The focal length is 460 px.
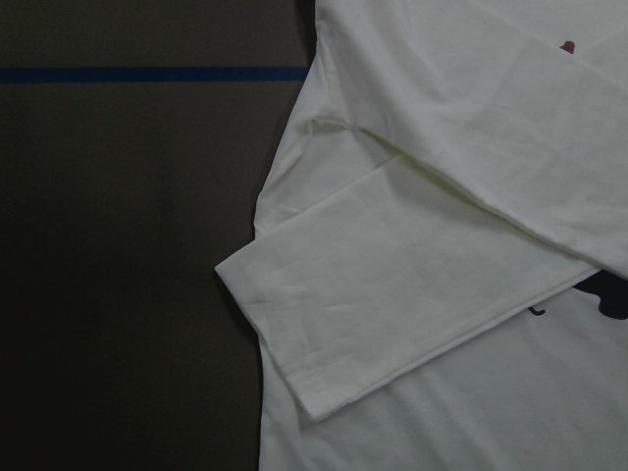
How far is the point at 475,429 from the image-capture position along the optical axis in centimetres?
28.7

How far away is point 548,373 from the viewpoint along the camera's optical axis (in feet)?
0.974

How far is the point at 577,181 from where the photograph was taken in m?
0.315

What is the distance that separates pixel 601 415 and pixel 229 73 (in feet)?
1.091

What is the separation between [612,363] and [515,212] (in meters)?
0.120

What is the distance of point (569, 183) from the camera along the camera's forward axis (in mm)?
314

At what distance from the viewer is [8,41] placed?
0.948ft

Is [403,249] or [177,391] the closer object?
[177,391]

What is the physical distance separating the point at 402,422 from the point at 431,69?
235 mm

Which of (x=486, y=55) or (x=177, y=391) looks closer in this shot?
(x=177, y=391)

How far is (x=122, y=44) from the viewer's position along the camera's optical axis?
0.296m

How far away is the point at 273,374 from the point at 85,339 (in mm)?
114

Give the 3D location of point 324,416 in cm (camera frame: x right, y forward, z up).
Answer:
(0.6, 27.5, -10.7)

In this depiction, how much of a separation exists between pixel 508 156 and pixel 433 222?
0.072 m

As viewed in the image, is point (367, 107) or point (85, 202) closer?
point (85, 202)

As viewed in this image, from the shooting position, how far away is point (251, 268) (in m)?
0.286

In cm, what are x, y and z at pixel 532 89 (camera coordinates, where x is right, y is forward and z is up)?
(15.3, 32.1, 10.4)

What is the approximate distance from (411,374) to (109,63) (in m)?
0.277

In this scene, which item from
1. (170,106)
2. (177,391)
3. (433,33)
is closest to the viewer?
(177,391)

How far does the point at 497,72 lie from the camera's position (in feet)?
1.048

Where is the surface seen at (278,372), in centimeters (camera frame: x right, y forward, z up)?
(-2.2, 27.9, -8.2)

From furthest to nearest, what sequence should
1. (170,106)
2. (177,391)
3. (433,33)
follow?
(433,33)
(170,106)
(177,391)

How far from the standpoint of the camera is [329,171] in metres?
0.299
